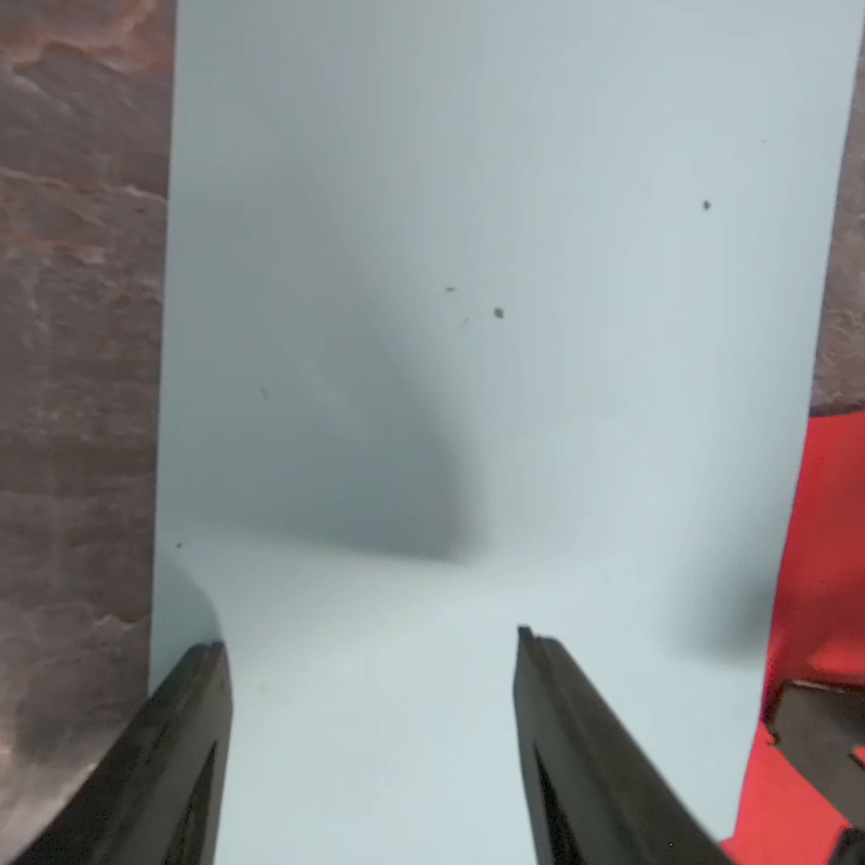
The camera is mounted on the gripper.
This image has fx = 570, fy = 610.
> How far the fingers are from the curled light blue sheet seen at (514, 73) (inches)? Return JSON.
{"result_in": 4.0}
